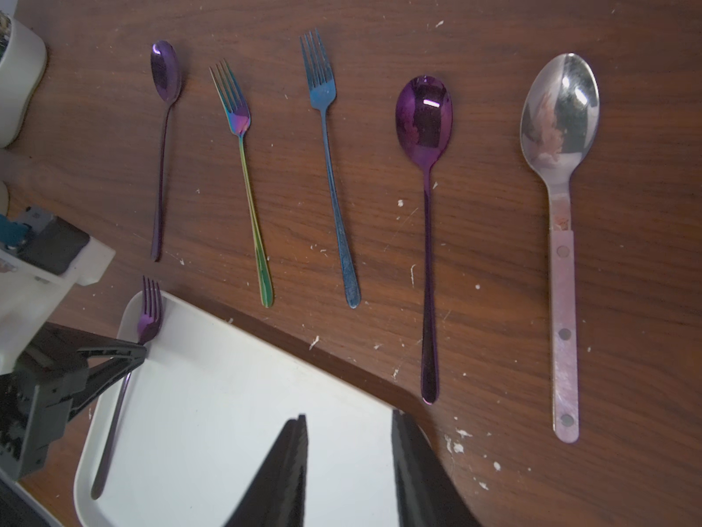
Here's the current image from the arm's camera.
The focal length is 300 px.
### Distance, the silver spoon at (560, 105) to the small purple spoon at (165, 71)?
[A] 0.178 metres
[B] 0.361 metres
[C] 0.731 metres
B

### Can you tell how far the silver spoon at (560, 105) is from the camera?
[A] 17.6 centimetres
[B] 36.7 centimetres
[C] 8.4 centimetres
A

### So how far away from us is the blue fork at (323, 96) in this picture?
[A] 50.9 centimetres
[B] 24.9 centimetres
B

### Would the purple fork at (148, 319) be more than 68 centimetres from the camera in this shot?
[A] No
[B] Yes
A

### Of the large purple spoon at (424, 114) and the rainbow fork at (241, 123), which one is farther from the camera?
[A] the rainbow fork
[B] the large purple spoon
A

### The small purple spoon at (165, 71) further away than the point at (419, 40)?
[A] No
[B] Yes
B

